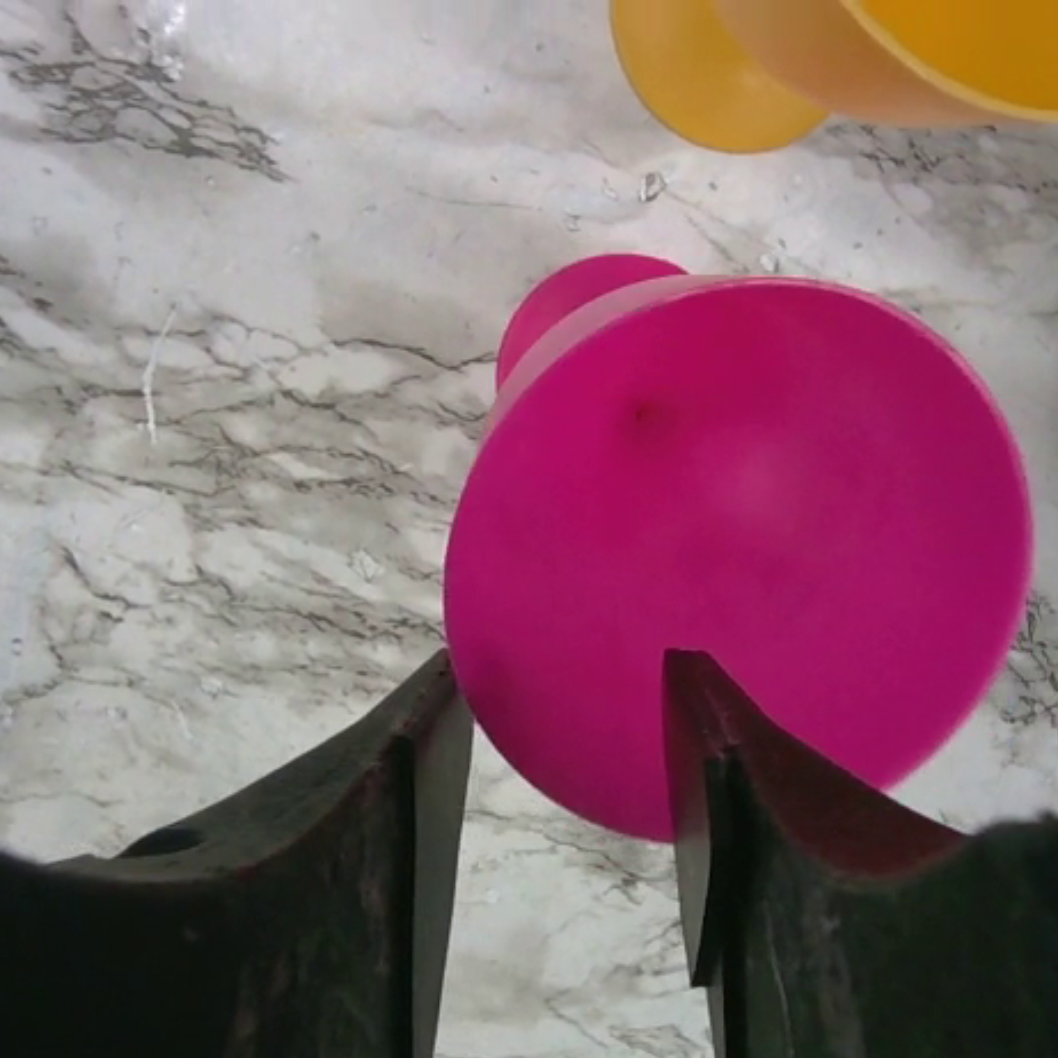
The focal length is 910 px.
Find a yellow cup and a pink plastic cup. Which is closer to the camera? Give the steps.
Yellow cup: pixel (699, 79), depth ≈ 24.8 cm
Pink plastic cup: pixel (754, 470), depth ≈ 15.3 cm
Comparison: 15.3 < 24.8
Closer: pink plastic cup
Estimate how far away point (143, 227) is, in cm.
24.8
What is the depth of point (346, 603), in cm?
29.4
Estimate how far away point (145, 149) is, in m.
0.241
